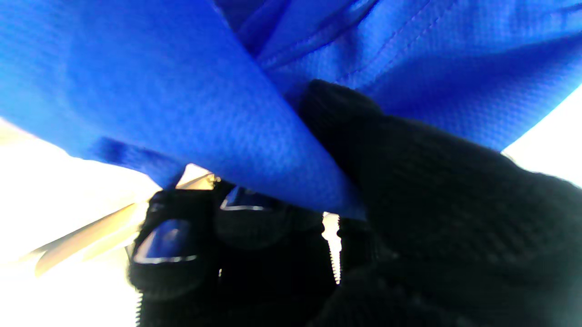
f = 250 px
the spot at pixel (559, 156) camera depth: 48.9 centimetres
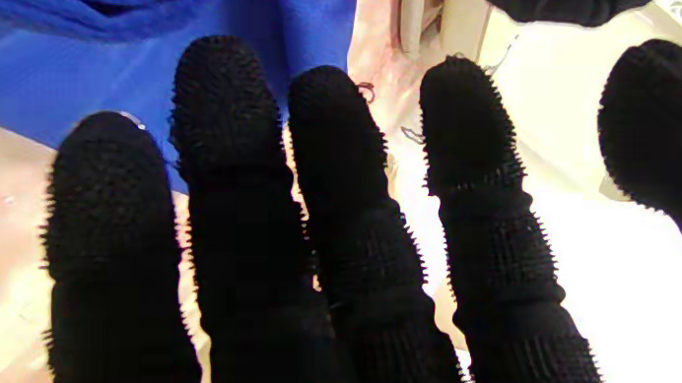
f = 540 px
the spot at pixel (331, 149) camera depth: 10.5 centimetres
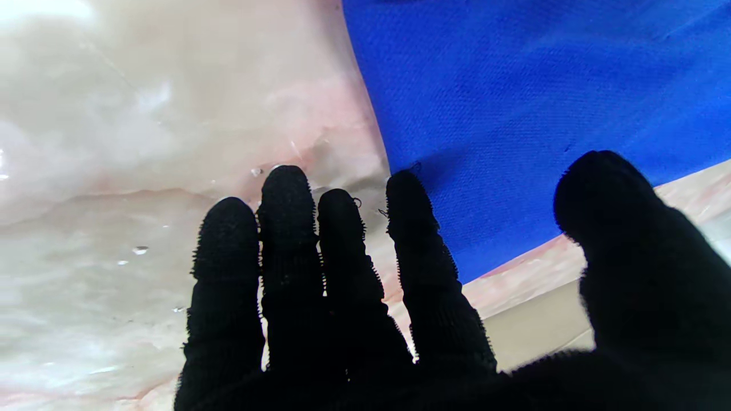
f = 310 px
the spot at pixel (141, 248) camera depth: 13.4 centimetres
